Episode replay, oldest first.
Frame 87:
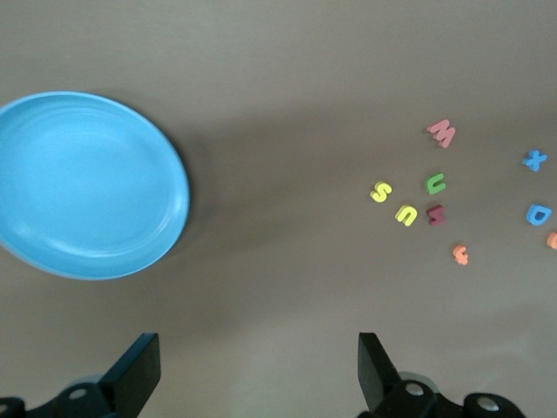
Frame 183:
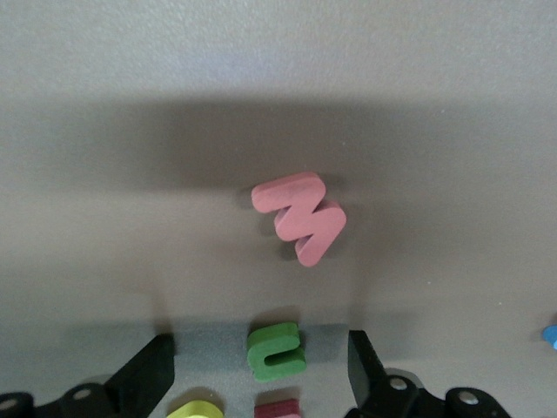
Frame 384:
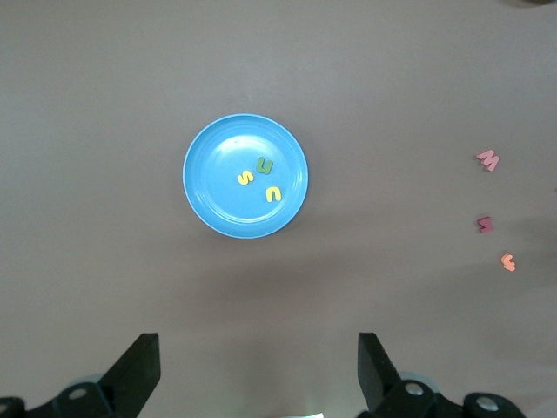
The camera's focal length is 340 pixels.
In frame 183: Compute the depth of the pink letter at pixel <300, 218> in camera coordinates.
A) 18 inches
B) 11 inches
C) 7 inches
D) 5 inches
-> D) 5 inches
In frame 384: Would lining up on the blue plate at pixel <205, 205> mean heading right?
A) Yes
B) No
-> B) No
